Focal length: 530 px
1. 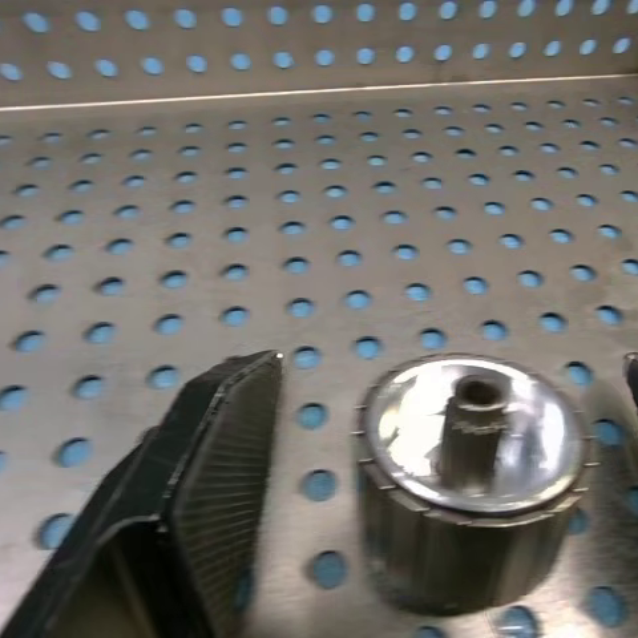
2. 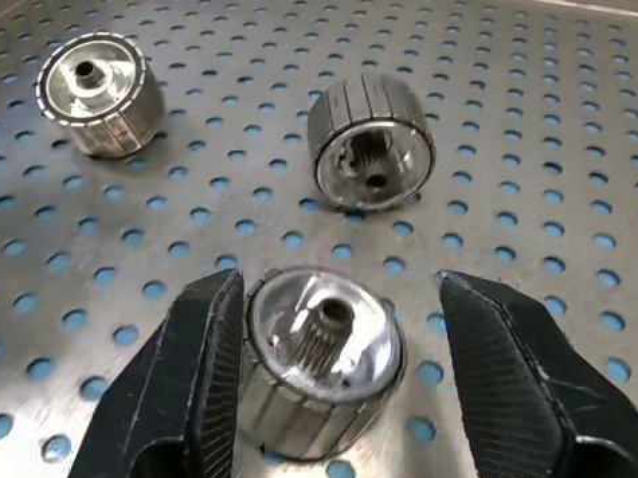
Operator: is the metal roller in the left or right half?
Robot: Left.
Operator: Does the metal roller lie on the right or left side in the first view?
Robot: Right.
